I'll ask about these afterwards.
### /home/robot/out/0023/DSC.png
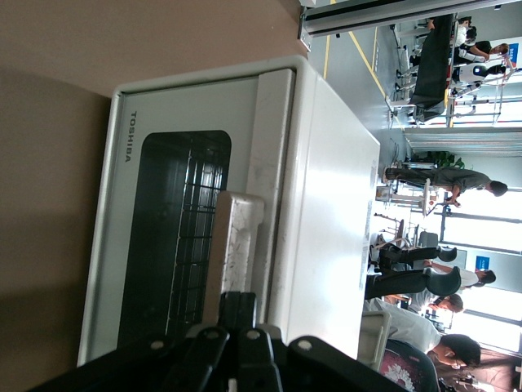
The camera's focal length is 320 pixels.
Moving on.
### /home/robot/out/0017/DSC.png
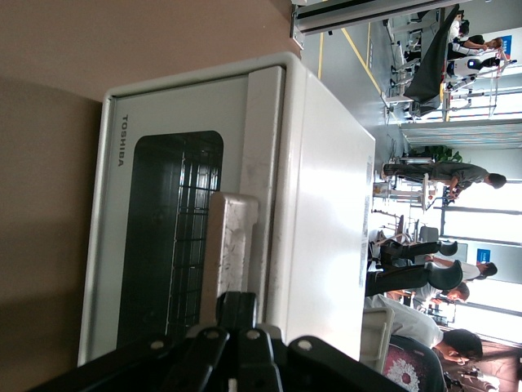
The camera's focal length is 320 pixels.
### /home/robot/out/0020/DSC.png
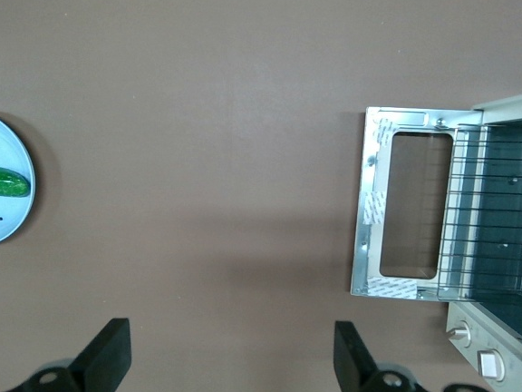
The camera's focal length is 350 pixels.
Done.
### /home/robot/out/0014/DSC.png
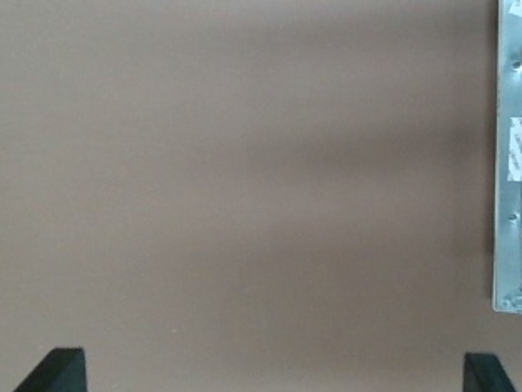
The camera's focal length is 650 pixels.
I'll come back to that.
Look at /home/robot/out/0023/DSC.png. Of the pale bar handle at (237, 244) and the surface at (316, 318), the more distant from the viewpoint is the surface at (316, 318).
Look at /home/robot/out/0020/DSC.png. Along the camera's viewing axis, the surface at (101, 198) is 56.8 centimeters out.
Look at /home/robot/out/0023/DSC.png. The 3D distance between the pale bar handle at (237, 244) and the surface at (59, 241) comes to 19.1 centimeters.
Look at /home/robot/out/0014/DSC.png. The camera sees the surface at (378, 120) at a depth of 50.3 centimeters.
